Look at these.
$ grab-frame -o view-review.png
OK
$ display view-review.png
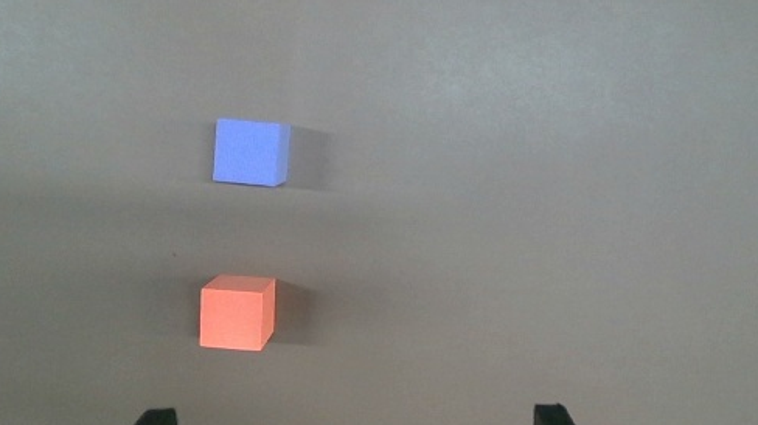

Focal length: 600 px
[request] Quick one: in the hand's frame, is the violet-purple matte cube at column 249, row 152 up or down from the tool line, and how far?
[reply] up: 5.5 cm
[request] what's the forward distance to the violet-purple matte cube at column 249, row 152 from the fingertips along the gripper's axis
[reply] 41.8 cm
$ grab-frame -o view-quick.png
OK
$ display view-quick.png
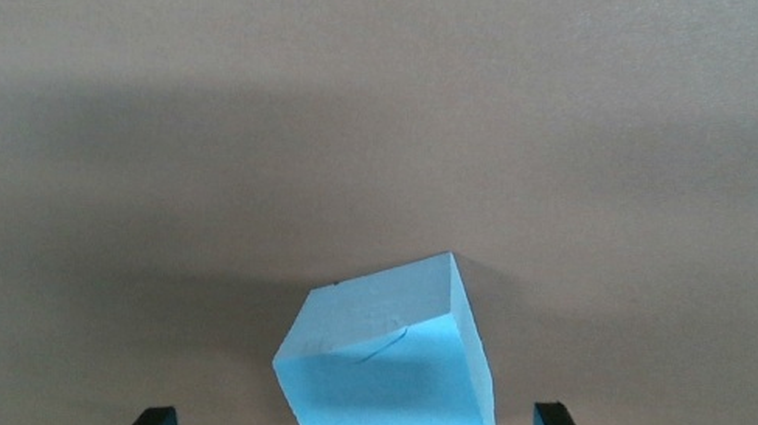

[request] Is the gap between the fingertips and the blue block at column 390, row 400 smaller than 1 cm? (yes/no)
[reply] no
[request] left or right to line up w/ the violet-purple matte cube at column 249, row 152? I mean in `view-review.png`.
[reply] left
